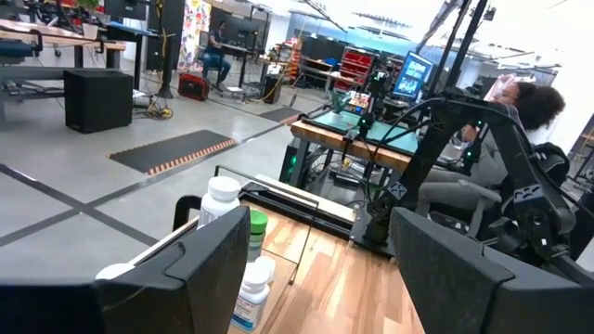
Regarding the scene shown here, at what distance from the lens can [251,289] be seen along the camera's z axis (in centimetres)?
38.5

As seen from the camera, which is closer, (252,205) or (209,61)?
(252,205)

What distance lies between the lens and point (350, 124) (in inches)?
78.72

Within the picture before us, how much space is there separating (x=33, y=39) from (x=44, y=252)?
79.20 inches

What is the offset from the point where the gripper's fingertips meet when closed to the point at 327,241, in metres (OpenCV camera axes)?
(0.059, 0.157, 0.622)

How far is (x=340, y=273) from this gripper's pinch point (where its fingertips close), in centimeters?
57.0

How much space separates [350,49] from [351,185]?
2.956 metres

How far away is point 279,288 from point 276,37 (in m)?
5.473

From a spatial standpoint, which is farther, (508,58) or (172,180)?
(508,58)

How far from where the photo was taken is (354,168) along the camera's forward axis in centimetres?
311.9

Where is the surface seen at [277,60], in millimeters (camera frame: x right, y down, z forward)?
(-386, -1926, 5317)

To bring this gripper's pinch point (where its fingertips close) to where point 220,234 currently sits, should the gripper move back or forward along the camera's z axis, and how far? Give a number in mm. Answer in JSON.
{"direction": "back", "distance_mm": 30}

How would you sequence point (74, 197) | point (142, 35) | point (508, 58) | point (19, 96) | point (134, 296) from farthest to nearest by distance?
point (508, 58)
point (142, 35)
point (19, 96)
point (74, 197)
point (134, 296)

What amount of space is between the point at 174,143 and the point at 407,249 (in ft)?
11.300

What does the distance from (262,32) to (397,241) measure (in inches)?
222.71

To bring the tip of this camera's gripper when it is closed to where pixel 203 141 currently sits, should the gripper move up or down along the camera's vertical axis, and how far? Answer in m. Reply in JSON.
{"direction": "up", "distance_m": 0.340}

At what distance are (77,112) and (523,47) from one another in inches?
221.61

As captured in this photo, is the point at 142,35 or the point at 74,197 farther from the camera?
the point at 142,35

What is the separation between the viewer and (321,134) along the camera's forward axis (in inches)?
69.90

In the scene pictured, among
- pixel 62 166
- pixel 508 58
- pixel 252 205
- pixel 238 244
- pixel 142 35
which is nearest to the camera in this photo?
pixel 238 244

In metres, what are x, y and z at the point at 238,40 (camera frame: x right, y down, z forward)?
(-1.043, -2.217, 5.138)

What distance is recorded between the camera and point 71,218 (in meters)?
1.791

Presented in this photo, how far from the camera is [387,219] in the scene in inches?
28.19

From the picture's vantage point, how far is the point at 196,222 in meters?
0.649

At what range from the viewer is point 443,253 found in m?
0.075

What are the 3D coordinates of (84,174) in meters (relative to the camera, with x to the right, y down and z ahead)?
(-1.628, 0.042, 2.263)

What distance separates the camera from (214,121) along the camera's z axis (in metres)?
4.258
